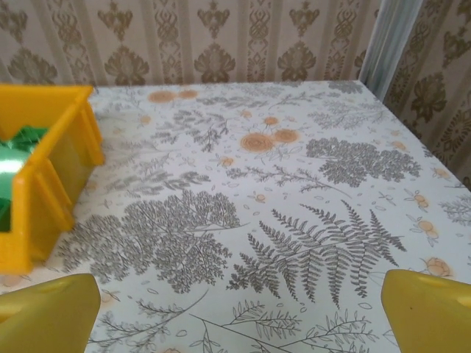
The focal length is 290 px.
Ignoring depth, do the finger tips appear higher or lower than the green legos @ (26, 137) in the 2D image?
lower
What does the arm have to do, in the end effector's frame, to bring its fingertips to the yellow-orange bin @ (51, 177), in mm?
left: 143 millimetres / down: 22 millimetres / forward: 130 millimetres
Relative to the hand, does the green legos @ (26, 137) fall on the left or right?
left
